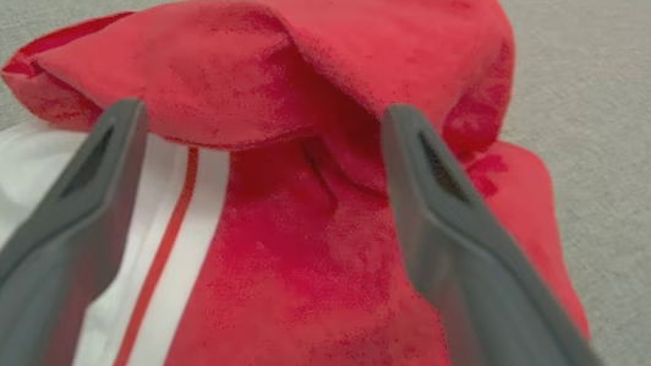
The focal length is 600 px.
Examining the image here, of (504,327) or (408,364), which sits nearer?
(504,327)

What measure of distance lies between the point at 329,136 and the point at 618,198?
0.20 meters

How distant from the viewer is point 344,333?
14.4 cm

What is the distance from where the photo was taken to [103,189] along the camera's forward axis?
0.265 ft

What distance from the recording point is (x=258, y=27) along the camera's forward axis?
14.5cm

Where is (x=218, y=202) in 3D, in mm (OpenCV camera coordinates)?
(-29, 5, 163)

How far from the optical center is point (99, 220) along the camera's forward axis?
0.08 m

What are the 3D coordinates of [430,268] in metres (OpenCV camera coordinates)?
(0.014, 0.011, 0.086)

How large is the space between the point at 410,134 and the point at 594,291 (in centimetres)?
18.6

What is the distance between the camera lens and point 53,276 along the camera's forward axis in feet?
0.23

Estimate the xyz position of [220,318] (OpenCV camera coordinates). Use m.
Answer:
(-0.025, 0.032, 0.145)

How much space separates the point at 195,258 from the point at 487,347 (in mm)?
96

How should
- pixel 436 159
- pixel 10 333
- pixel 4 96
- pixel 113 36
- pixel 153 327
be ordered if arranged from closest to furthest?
pixel 10 333, pixel 436 159, pixel 153 327, pixel 113 36, pixel 4 96

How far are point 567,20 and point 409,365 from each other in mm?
347

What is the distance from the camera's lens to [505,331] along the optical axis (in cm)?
7.0

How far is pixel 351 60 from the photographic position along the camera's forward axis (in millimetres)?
130

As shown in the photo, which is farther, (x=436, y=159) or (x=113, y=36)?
(x=113, y=36)

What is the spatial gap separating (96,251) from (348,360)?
8.0 centimetres

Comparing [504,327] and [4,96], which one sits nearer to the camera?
[504,327]

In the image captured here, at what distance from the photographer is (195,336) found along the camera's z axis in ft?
0.47

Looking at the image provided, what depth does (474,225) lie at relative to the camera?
3.21 inches

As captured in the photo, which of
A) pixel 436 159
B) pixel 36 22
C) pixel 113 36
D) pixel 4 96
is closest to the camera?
pixel 436 159
